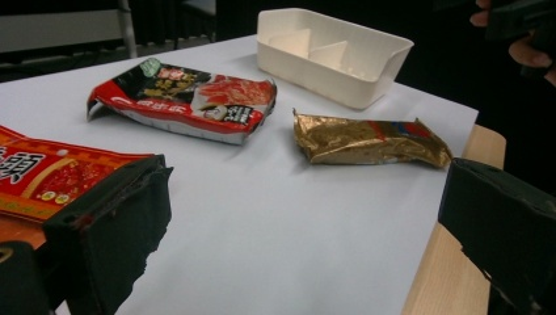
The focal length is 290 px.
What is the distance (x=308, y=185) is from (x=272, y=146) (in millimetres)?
71

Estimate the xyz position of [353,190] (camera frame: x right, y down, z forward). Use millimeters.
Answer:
(76, 33, 287)

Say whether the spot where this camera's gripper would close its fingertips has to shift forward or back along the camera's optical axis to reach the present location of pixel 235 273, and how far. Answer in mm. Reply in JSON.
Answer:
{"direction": "forward", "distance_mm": 85}

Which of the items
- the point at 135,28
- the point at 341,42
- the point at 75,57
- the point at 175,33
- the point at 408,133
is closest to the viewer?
the point at 408,133

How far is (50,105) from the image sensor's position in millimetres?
330

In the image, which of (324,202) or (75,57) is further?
(75,57)

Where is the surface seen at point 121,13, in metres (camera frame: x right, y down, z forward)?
(-0.858, -0.788, 1.546)

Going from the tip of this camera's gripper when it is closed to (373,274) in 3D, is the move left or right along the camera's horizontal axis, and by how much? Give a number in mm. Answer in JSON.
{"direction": "right", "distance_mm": 62}

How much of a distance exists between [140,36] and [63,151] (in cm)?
235.6

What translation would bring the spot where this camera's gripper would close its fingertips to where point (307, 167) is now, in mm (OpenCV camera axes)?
(22, 3, 194)

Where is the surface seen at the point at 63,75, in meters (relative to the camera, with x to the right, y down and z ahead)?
(-0.300, -0.115, 0.395)

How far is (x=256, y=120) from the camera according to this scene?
304 millimetres

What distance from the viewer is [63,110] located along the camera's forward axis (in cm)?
32.7

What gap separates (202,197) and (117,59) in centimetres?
212.1

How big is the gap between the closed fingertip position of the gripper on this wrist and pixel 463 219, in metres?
0.055

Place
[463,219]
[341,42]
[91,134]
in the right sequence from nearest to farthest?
[463,219], [91,134], [341,42]

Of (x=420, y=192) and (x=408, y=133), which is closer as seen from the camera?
(x=420, y=192)

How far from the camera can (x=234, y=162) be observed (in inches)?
11.66

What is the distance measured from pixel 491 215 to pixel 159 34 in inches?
105.62

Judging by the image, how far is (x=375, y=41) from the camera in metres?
0.491

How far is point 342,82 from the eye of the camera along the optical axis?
0.418 m

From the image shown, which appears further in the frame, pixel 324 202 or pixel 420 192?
pixel 420 192

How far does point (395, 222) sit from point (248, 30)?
1416mm

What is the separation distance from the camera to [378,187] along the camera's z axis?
297 mm

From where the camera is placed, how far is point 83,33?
1487 mm

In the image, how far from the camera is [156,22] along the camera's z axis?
2.262 metres

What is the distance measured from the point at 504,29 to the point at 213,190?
272mm
